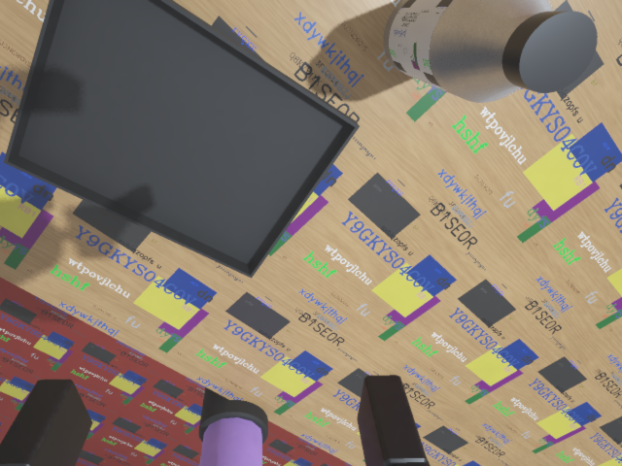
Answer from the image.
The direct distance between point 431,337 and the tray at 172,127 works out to fourteen inches.
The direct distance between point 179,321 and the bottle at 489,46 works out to fourteen inches.
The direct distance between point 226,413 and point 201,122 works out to fourteen inches.
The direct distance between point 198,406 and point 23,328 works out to twenty-eight inches.
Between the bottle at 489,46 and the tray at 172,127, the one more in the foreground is the bottle.
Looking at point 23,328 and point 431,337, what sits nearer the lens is point 431,337.
